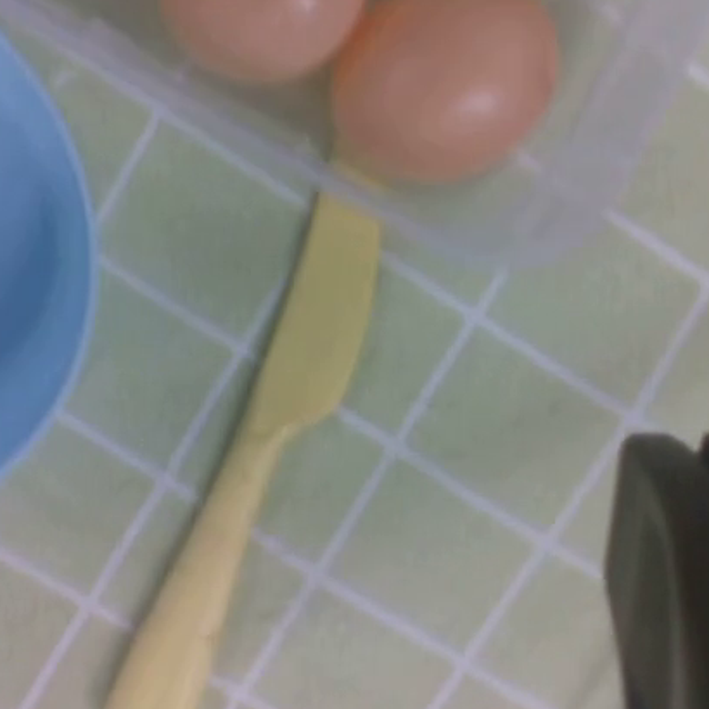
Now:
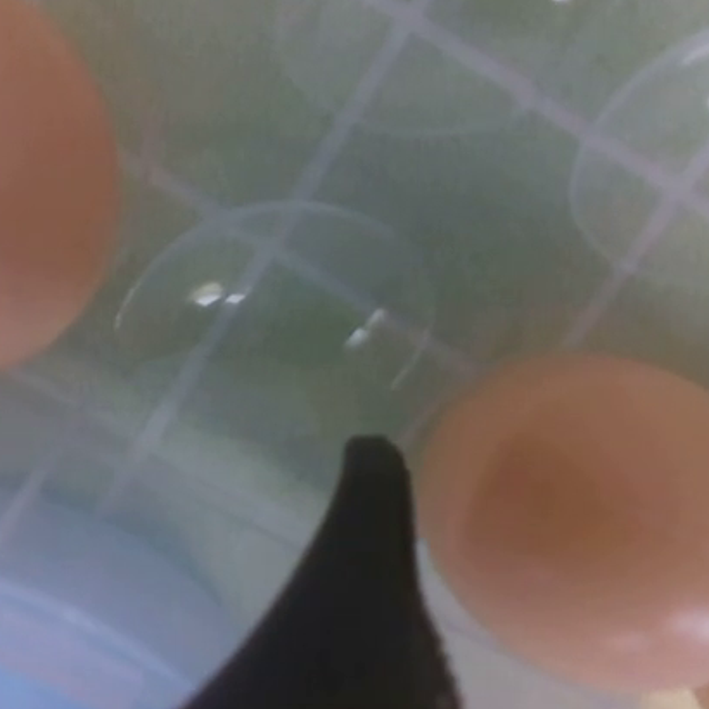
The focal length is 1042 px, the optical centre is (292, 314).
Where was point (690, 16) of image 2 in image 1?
out of view
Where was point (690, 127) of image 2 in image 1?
out of view
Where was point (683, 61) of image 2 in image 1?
out of view
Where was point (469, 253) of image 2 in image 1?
out of view
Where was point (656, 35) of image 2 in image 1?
out of view
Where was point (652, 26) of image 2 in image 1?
out of view
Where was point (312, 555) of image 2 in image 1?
on the gripper
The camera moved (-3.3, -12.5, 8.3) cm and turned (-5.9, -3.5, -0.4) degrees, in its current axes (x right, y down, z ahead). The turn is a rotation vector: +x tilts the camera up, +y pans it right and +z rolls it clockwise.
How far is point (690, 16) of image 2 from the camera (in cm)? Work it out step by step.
Match in image 1: out of view, so can't triangulate
Depth ≈ 15.1 cm
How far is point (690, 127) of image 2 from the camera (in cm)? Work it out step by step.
Match in image 1: out of view, so can't triangulate
Depth ≈ 15.5 cm
